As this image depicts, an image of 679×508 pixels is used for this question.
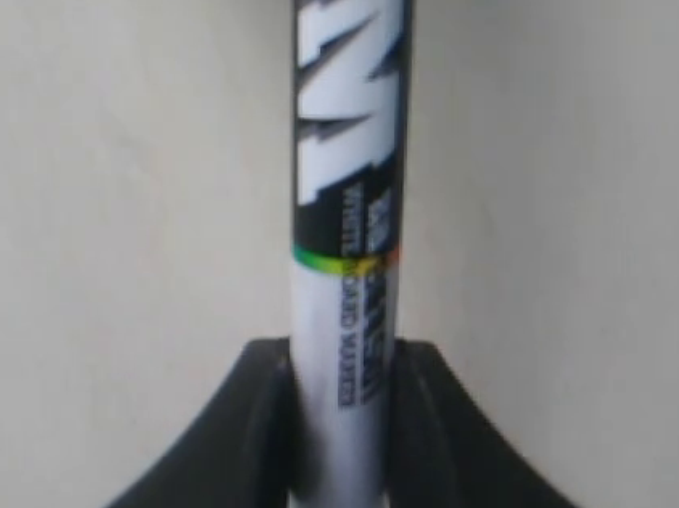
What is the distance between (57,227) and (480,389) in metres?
0.089

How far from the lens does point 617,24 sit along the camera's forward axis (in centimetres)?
13.4

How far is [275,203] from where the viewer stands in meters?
0.148

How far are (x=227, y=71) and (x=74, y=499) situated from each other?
0.327 ft

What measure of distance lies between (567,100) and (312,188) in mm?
68

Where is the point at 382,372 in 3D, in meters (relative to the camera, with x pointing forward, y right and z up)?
(0.105, 0.006, -0.015)

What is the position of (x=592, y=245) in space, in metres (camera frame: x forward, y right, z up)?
(0.151, 0.048, 0.002)

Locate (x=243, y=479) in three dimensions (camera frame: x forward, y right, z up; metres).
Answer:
(0.080, -0.009, -0.022)

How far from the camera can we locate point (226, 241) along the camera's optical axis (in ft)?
0.494

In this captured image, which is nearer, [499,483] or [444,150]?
[499,483]

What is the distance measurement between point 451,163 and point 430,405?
0.060m

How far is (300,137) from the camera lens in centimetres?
9.1

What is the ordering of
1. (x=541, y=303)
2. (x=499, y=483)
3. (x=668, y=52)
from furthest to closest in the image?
(x=541, y=303) → (x=668, y=52) → (x=499, y=483)

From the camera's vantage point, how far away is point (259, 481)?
81 mm

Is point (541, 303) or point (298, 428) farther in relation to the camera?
point (541, 303)

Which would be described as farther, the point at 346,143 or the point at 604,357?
the point at 604,357

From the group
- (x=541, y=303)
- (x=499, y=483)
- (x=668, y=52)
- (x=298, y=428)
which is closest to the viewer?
(x=499, y=483)

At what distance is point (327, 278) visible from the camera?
96 millimetres

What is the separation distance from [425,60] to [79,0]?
0.198ft

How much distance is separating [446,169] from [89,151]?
0.066m

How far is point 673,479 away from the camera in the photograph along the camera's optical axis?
173 mm

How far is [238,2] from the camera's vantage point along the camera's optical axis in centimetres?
13.3

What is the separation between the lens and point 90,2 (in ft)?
0.438
